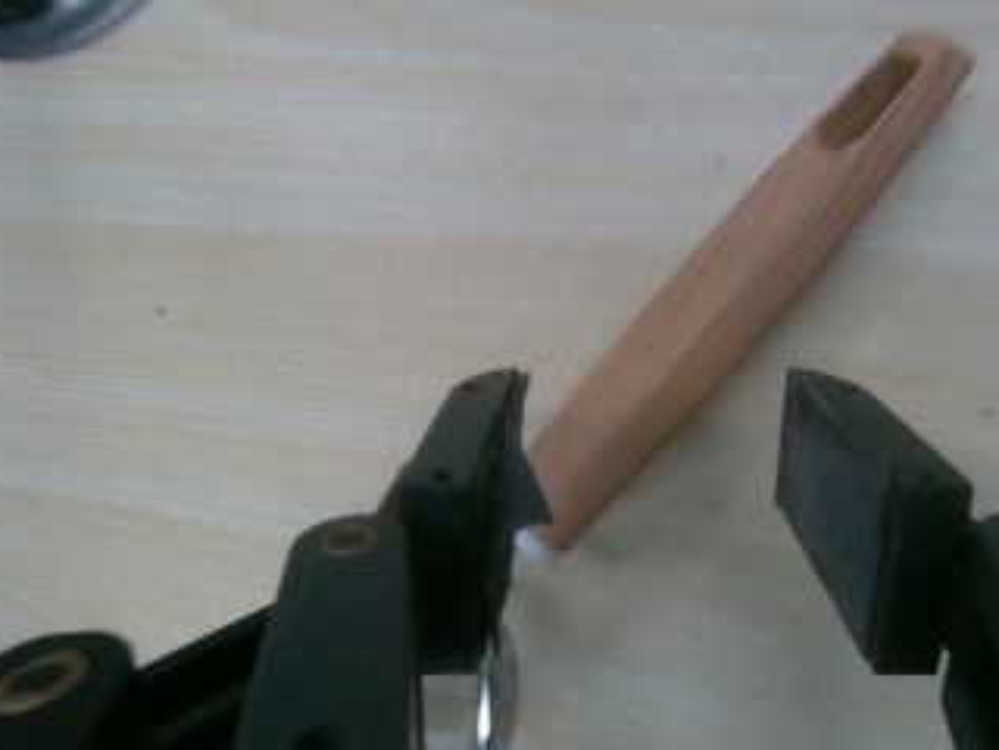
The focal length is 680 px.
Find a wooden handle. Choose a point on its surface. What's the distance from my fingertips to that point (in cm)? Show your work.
Where the fingertips would meet: at (642, 414), depth ≈ 11.2 cm
Wooden handle: at (741, 295), depth ≈ 13.7 cm
Ahead = object depth - fingertip depth = 13.7 - 11.2 = 2.5 cm
Right of the fingertips ≈ 2.2 cm
Down from the fingertips ≈ -2.2 cm
Total distance = sqrt(ahead^2 + right^2 + down^2) = sqrt(2.5^2 + 2.2^2 + (-2.2)^2) = 4.0 cm
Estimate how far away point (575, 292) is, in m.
0.162
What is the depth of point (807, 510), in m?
0.094
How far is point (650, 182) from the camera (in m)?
0.154
